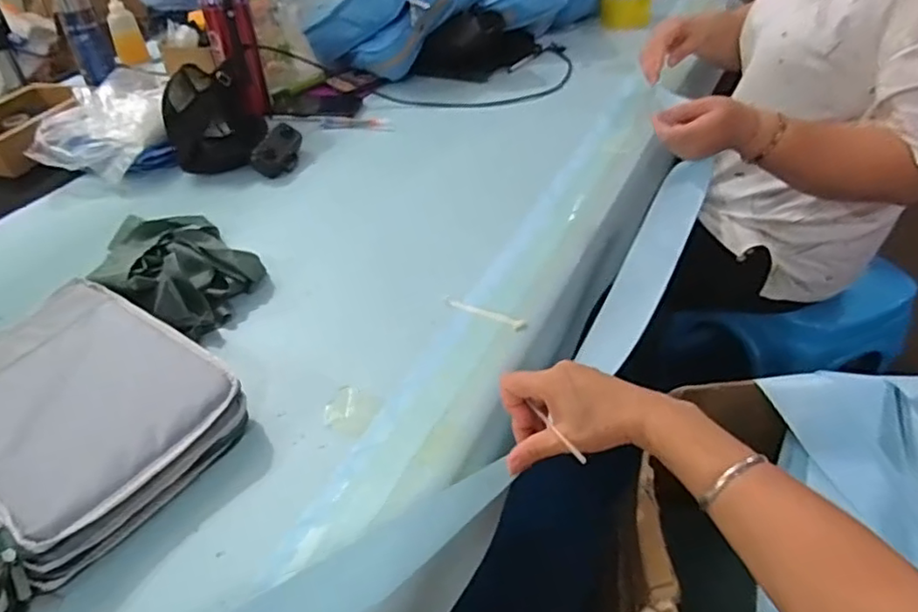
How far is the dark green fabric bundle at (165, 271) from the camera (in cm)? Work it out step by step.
Endpoints: (113, 238), (232, 315)
Physical span ≈ 18.3 cm
Apparent span = √((232 - 113)² + (315 - 238)²) = 142 px
Focal length ≈ 590 px
Distance from the camera = focal length · physical span / apparent span = 590 · 18.3 / 142 = 76.0 cm
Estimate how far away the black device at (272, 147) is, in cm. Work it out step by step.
Endpoints: (295, 128), (260, 174)
Physical span ≈ 9.4 cm
Apparent span = √((295 - 260)² + (174 - 128)²) = 58 px
Distance from the camera = focal length · physical span / apparent span = 590 · 9.4 / 58 = 95.6 cm
